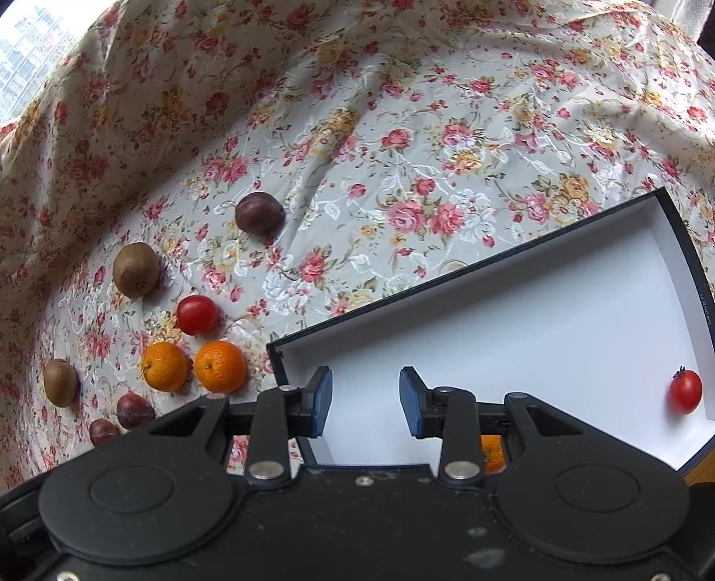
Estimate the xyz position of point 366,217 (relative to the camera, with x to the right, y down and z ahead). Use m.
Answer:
(0.000, -0.059, 0.257)

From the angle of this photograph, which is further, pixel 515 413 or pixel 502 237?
pixel 502 237

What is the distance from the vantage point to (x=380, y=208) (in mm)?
256

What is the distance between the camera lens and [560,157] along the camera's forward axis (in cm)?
23.8

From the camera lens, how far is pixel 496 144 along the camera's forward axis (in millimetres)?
250

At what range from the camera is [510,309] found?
0.720 ft

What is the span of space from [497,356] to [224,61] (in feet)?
1.136

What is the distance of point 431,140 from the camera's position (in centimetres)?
26.4

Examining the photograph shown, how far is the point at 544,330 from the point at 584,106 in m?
0.230

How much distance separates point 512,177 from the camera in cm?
24.2

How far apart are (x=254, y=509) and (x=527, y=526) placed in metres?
0.045

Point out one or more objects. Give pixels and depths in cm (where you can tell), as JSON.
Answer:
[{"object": "tomato", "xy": [685, 391]}, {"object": "orange", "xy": [492, 454]}, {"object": "white-lined box", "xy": [559, 322], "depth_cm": 21.1}, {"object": "window", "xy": [27, 58]}]

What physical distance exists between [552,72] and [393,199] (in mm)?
248

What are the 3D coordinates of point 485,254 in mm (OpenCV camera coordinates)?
(86, -29, 233)

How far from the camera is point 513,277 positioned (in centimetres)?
22.2

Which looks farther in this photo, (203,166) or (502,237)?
(203,166)

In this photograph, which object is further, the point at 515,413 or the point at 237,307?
the point at 237,307

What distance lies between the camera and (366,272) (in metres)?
0.246
